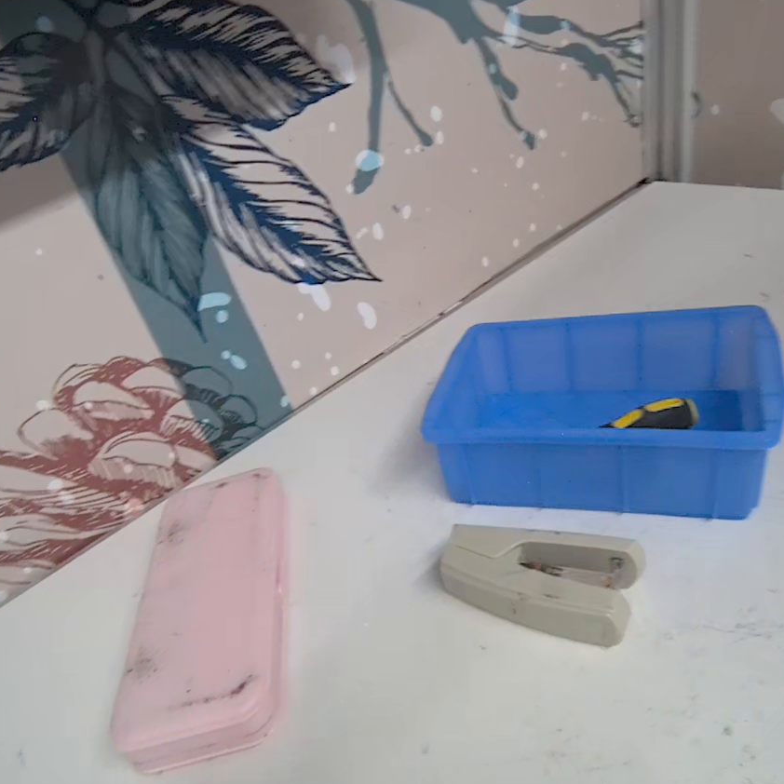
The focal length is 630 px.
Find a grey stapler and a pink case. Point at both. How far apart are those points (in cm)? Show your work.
Grey stapler: at (541, 577), depth ~ 32.4 cm
Pink case: at (200, 694), depth ~ 32.6 cm
Difference in the image plane ~ 18.6 cm
Depth difference = 32.6 - 32.4 = 0.2 cm
Straight-line distance = sqrt(difference in the image plane**2 + depth difference**2) = sqrt(18.6**2 + 0.2**2) = 18.6 cm
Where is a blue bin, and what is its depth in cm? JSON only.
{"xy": [535, 380], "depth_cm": 47.8}
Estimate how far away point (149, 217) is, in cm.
49.9
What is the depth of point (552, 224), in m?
0.742
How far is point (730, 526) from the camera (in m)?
0.352
